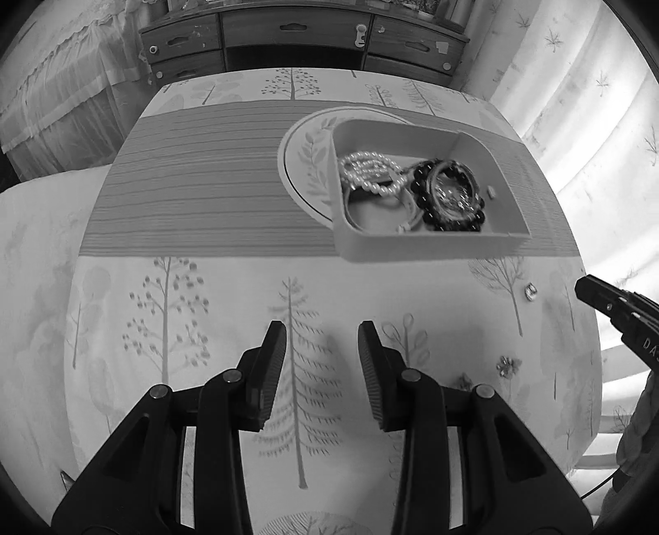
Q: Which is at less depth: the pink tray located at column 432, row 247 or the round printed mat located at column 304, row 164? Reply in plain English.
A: It's the pink tray.
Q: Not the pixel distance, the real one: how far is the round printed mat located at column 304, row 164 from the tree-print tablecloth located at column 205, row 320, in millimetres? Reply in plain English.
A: Looks like 171 mm.
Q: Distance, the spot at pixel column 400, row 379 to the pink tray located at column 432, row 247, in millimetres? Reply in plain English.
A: Straight line: 132 mm.
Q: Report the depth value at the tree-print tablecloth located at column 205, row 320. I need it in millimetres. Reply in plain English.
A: The camera is 173 mm from the tree-print tablecloth located at column 205, row 320.
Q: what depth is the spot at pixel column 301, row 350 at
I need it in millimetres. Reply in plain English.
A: That's 171 mm.
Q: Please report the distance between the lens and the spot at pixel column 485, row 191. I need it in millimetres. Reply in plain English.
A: 230 mm.
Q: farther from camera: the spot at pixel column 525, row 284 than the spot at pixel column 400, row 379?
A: Yes
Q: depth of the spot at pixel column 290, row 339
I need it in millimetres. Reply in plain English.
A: 174 mm or so.
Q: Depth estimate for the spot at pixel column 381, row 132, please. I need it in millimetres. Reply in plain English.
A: I'd say 227 mm.
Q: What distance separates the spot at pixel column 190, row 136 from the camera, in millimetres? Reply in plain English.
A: Depth: 252 mm.
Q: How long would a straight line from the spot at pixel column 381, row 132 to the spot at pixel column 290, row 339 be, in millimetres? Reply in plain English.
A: Looks like 208 mm.
